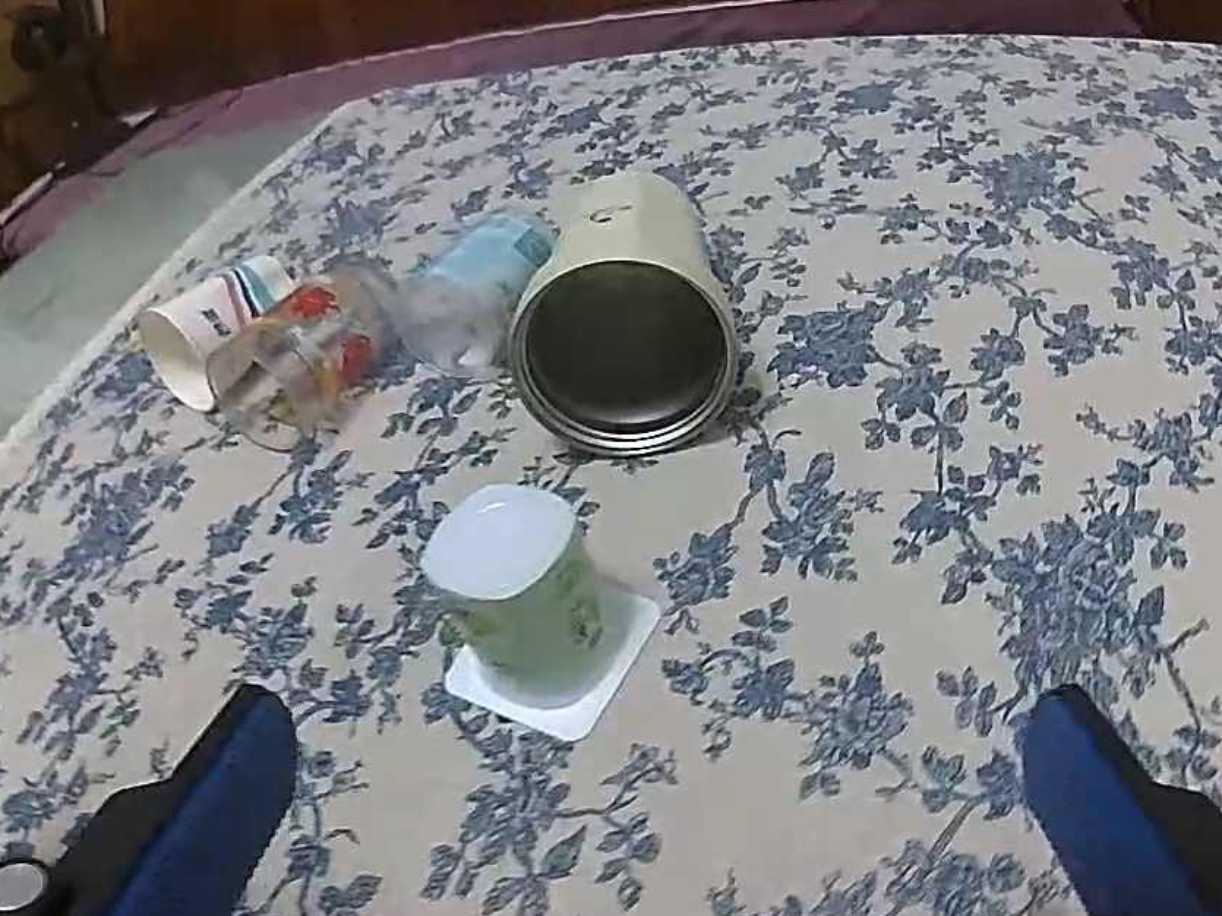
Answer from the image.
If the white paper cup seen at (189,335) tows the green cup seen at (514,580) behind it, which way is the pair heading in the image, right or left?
left
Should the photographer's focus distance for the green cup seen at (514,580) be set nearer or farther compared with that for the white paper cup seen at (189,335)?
nearer
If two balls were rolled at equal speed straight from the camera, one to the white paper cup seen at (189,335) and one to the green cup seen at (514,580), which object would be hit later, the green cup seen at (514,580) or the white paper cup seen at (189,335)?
the white paper cup
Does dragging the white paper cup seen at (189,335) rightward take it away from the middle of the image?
no
